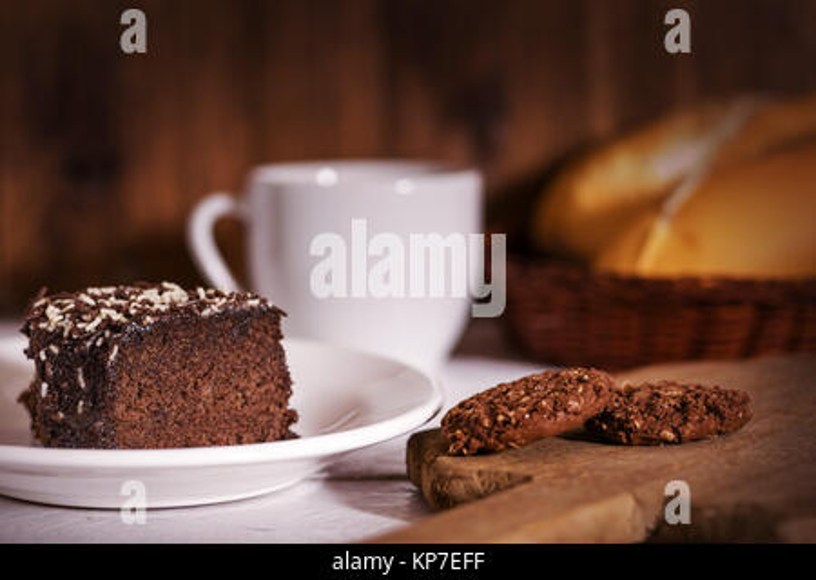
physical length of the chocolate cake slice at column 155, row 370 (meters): 0.08
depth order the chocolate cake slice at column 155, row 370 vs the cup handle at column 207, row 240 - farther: cup handle
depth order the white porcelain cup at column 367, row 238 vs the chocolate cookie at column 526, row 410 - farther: white porcelain cup
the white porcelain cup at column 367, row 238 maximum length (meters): 0.10
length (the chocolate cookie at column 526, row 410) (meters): 0.05
